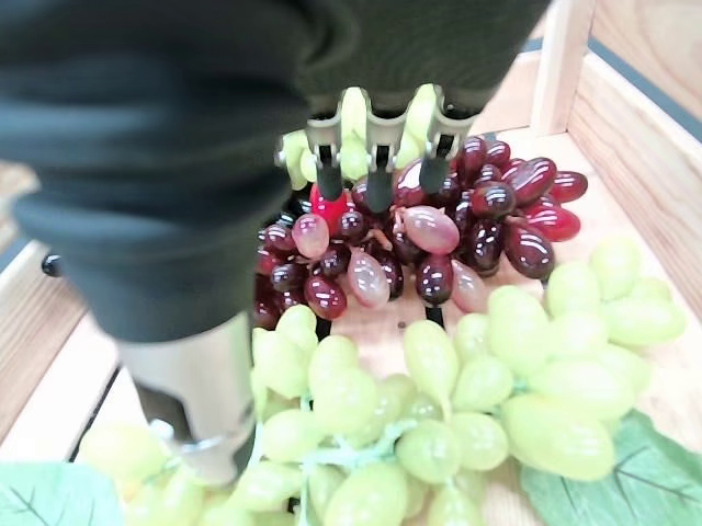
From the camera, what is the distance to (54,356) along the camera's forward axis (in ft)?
0.933

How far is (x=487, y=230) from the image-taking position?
225 mm

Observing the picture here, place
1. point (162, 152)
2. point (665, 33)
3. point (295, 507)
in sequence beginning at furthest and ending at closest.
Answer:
point (665, 33) → point (295, 507) → point (162, 152)

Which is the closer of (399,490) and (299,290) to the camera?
(399,490)

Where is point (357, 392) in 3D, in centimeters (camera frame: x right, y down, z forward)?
(0.9, 4.3, 13.0)

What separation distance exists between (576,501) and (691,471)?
4.9cm

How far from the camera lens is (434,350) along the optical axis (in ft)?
0.512

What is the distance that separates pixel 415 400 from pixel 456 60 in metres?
0.122

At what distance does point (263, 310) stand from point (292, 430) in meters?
0.110

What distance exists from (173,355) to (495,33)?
8.5 centimetres

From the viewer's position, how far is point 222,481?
84 millimetres

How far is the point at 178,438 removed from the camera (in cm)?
7.2

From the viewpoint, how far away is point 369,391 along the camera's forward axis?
0.132 meters

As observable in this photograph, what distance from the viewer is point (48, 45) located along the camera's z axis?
36 millimetres

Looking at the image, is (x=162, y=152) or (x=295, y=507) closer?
(x=162, y=152)

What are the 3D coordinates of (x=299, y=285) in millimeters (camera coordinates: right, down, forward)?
(-24, 4, 241)

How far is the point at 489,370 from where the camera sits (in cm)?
14.2

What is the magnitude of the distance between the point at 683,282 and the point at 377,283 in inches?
7.76

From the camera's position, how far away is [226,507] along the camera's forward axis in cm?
14.7

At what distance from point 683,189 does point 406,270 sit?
179mm

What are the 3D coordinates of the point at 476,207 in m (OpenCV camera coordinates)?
(0.091, -0.046, 0.222)

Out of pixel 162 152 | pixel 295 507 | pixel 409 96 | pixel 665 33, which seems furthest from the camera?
pixel 665 33
